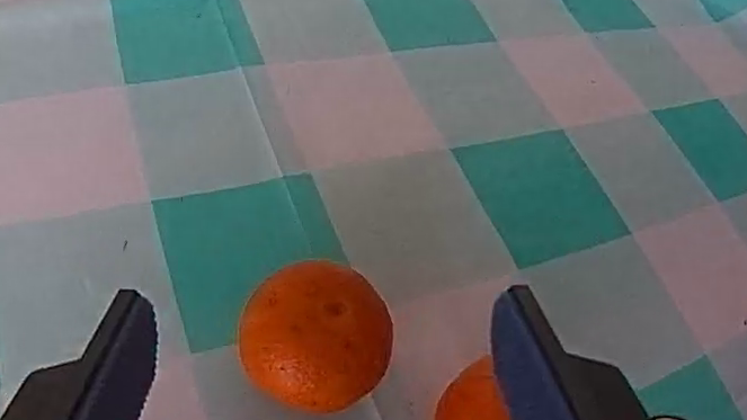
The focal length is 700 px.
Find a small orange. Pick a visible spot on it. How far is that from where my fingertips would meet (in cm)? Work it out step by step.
Where the fingertips would meet: at (327, 312), depth ≈ 13.1 cm
Small orange: at (316, 333), depth ≈ 16.8 cm
Ahead = object depth - fingertip depth = 16.8 - 13.1 = 3.7 cm
Right of the fingertips ≈ -0.3 cm
Down from the fingertips ≈ 1.5 cm
Straight-line distance = sqrt(ahead^2 + right^2 + down^2) = sqrt(3.7^2 + (-0.3)^2 + 1.5^2) = 4.0 cm
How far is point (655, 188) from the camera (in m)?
0.269
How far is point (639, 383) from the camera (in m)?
0.205
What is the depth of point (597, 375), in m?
0.088
